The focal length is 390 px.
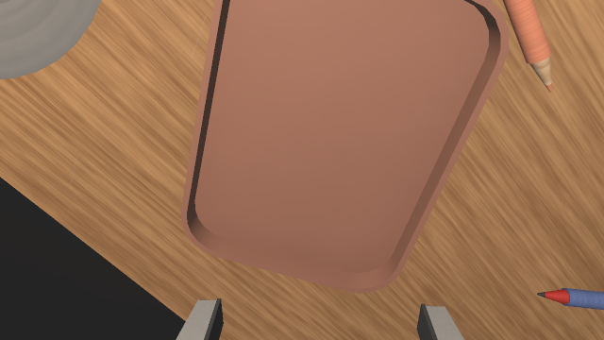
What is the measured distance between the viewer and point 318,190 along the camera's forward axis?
33.0 centimetres

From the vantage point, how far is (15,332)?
144.7cm

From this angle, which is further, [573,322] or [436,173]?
[573,322]

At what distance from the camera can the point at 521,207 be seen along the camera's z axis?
0.326m

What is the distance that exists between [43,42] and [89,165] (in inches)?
4.13

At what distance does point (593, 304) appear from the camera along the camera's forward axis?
34.4 cm

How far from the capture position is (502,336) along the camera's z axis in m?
0.388

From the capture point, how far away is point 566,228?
0.331 m

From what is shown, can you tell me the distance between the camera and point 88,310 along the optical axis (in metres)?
1.369

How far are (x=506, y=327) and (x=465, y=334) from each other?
0.127ft

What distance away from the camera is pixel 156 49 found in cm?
29.2

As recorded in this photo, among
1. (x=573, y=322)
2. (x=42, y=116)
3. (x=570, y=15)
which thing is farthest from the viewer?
(x=573, y=322)

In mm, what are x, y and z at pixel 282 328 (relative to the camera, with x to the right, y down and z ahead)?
(-20, 164, 405)

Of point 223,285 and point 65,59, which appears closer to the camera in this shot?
point 65,59

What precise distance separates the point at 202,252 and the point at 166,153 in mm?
103

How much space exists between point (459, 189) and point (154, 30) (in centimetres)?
26.8

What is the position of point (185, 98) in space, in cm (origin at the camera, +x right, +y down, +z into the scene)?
(-9.1, -5.6, 30.7)
